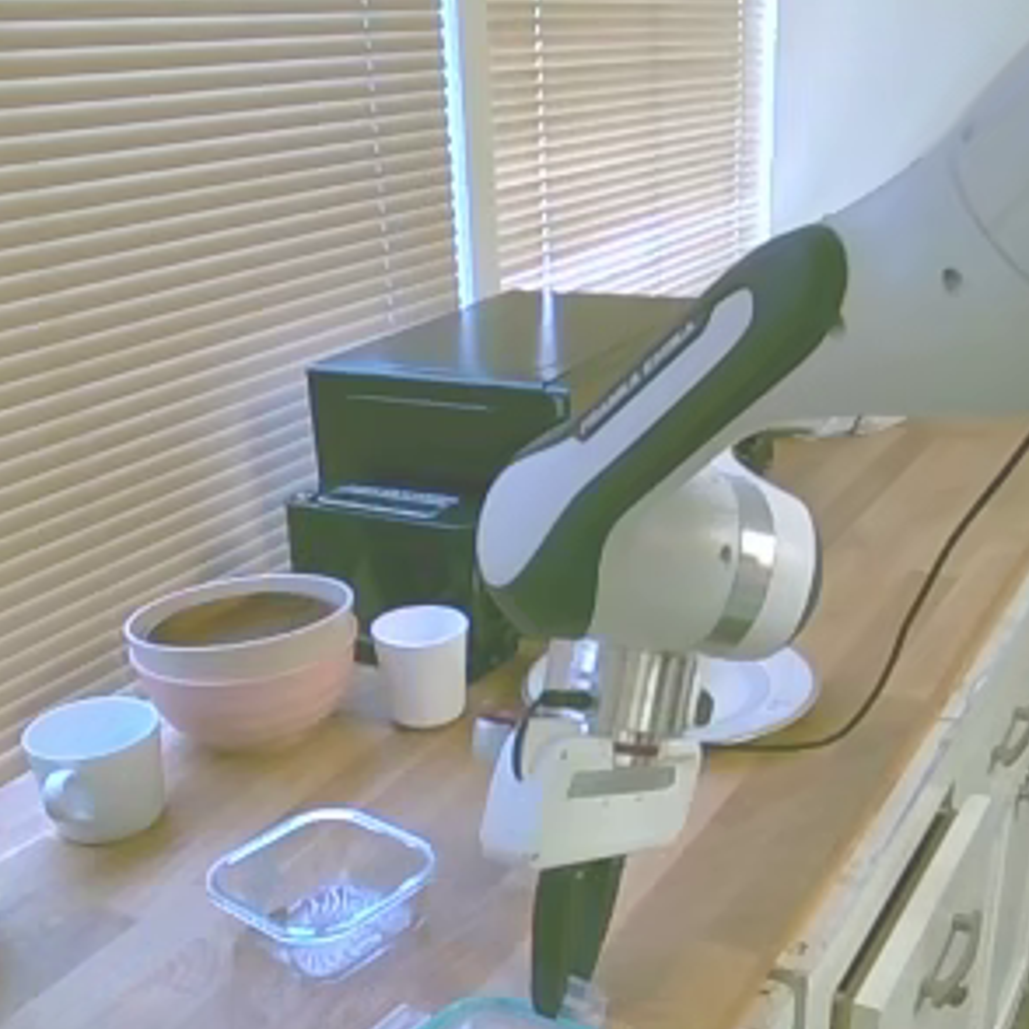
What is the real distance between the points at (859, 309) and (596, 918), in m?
0.428
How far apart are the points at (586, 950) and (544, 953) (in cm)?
3.9
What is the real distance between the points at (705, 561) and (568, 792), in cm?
15.8
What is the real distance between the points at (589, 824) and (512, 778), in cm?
6.9
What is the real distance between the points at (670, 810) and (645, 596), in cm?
23.9
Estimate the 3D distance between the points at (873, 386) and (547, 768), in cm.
27.7
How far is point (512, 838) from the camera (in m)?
0.741
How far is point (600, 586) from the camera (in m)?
0.660
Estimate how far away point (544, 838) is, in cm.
74.6
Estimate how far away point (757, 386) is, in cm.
55.3
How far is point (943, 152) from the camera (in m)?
0.513
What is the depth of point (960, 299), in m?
0.506
